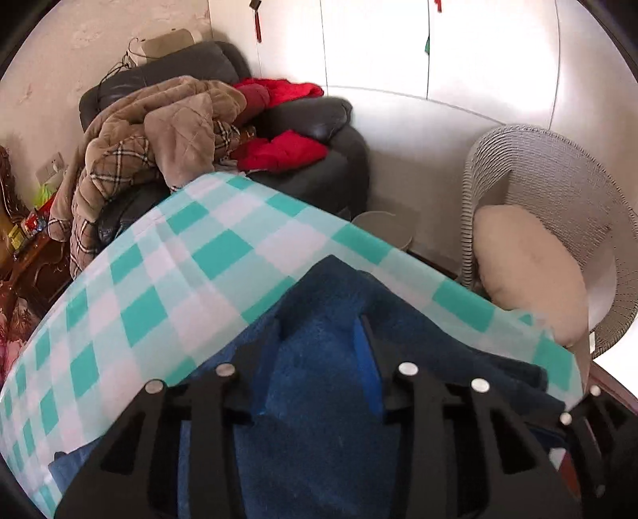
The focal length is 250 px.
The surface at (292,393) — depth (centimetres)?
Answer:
around 11.2 centimetres
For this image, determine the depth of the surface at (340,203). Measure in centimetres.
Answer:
around 82.3 centimetres
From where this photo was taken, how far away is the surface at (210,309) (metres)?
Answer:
around 0.199 metres
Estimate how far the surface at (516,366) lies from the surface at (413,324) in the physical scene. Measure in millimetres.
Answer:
around 86 millimetres
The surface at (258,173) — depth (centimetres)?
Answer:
around 66.7 centimetres
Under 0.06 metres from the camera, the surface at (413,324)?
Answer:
no
